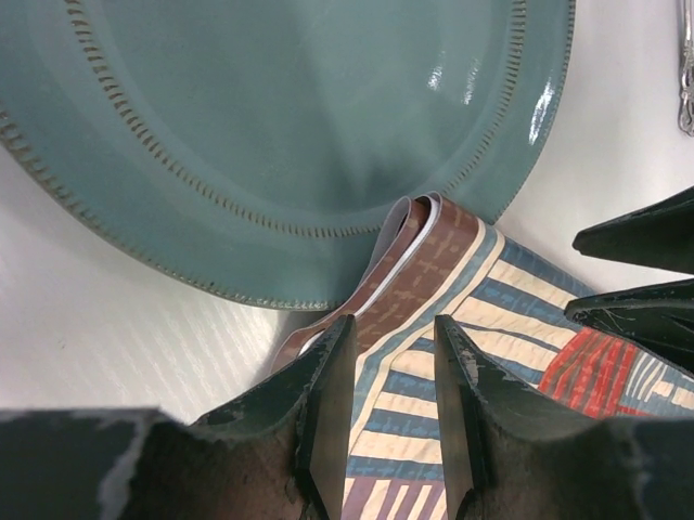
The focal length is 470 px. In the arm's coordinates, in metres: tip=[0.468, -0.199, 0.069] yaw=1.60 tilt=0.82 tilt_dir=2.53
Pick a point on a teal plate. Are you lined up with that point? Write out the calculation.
Teal plate: pixel (228, 127)
Spot straight below the gripper: (340, 288)
Gap right in the image ≈ -0.034 m
Gap up in the image ≈ 0.060 m
Image right, in the arm's axes = (cos(yaw), sin(yaw)) = (cos(1.60), sin(1.60)) = (-0.029, 1.000)
Image up, in the arm's axes = (-sin(yaw), cos(yaw)) = (-1.000, -0.029)
Move = gap right × image right + gap up × image up = -0.034 × (-0.029, 1.000) + 0.060 × (-1.000, -0.029) = (-0.059, -0.036) m
New position = tip + move = (0.468, -0.199) + (-0.059, -0.036) = (0.409, -0.235) m
Distance to move = √((-0.059)² + (-0.036)²) = 0.069 m
Lined up (within 0.02 m)? 0.069 ≥ 0.02, so no
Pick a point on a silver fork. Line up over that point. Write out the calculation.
Silver fork: pixel (691, 108)
Spot straight below the gripper: (340, 288)
Gap right in the image ≈ 0.284 m
Gap up in the image ≈ 0.076 m
Image right, in the arm's axes = (cos(yaw), sin(yaw)) = (cos(1.60), sin(1.60)) = (-0.029, 1.000)
Image up, in the arm's axes = (-sin(yaw), cos(yaw)) = (-1.000, -0.029)
Move = gap right × image right + gap up × image up = 0.284 × (-0.029, 1.000) + 0.076 × (-1.000, -0.029) = (-0.084, 0.282) m
New position = tip + move = (0.468, -0.199) + (-0.084, 0.282) = (0.384, 0.083) m
Distance to move = √((-0.084)² + 0.282²) = 0.294 m
Lined up to begin with (within 0.02 m)? 0.294 ≥ 0.02, so no
